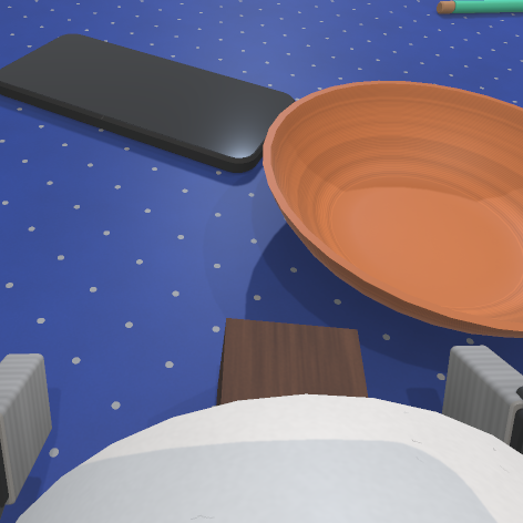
Left or right of the claw is the phone near <147, 99>?
left
Compute the lateral displacement of the bowl near <432, 203> from the center of the fingertips. Use inches.
right 3.5 in
What is the lateral distance, with direction, from the gripper tips to the pen near <495, 6>? Use inches.
right 8.7 in
Along the gripper's forward direction, how far do the fingertips have left to the pen near <495, 6>? Use inches.
12.5 in
Approach-axis distance from fingertips to the phone near <147, 99>, please. Use inches.
6.1 in
From the fingertips, how far forward (along the gripper axis) is the bowl near <432, 203>? Use inches.
3.9 in
